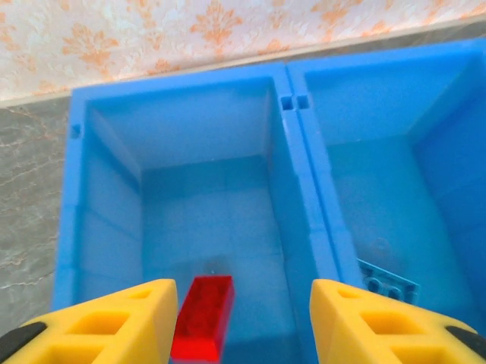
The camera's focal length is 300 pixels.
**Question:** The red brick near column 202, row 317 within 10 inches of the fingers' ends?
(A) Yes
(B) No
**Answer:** (A) Yes

